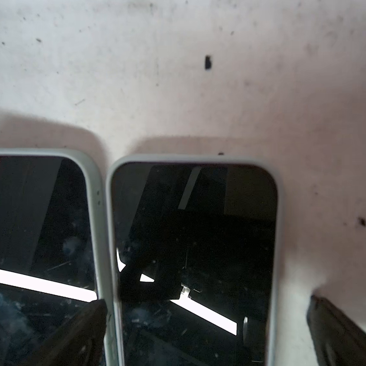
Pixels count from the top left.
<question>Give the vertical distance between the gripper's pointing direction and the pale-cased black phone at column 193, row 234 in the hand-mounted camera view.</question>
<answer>Up by 3cm</answer>
